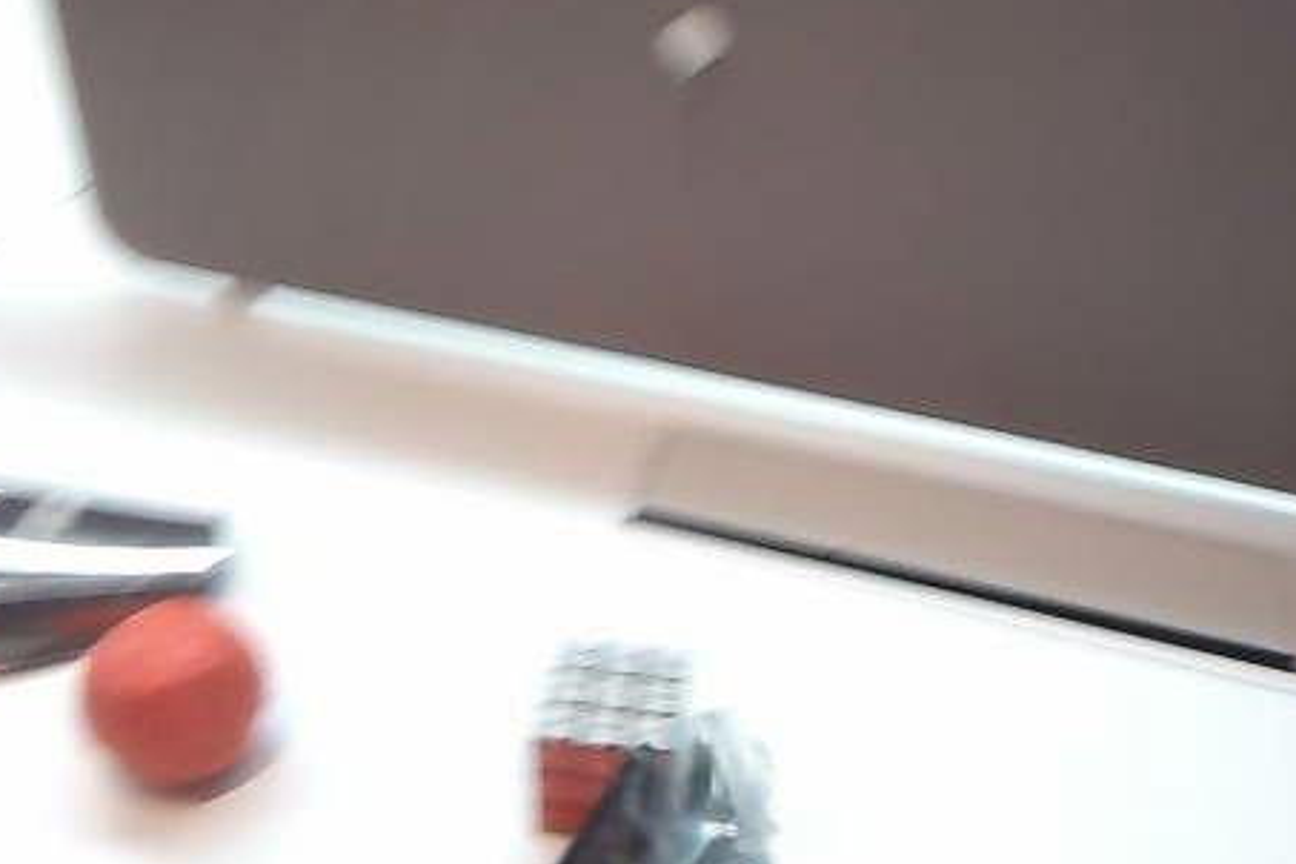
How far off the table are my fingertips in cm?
40.8 cm
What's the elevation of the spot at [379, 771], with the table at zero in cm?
0.0 cm
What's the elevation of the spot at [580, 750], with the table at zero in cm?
5.4 cm
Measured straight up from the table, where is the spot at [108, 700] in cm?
5.8 cm
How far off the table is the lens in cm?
48.6 cm
